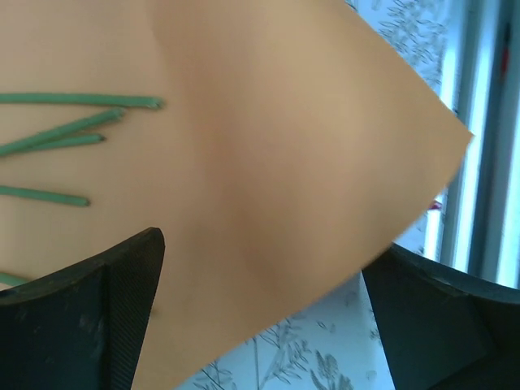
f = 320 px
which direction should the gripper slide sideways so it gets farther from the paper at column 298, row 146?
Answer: left
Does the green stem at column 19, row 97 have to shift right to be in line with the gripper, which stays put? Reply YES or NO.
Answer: YES
